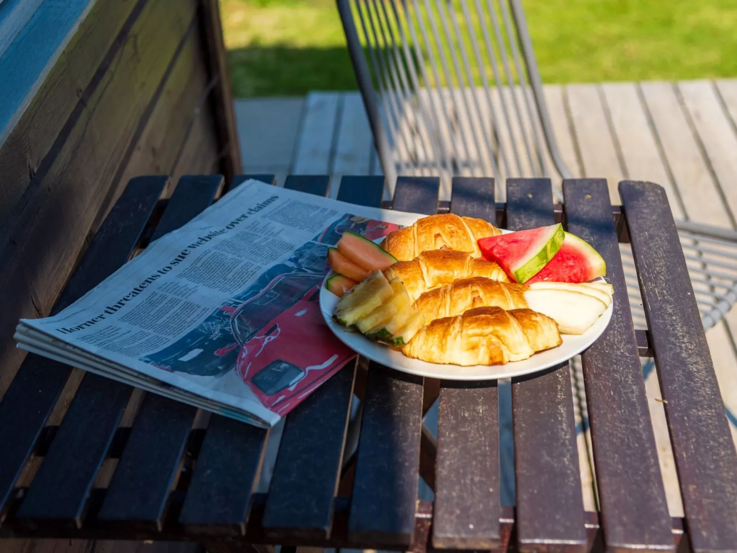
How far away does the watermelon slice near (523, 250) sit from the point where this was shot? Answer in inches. about 43.6 in
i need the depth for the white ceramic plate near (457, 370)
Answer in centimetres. about 99.7 cm
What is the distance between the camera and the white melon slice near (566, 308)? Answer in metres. about 1.041 m
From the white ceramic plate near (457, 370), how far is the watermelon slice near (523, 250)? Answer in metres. about 0.172 m
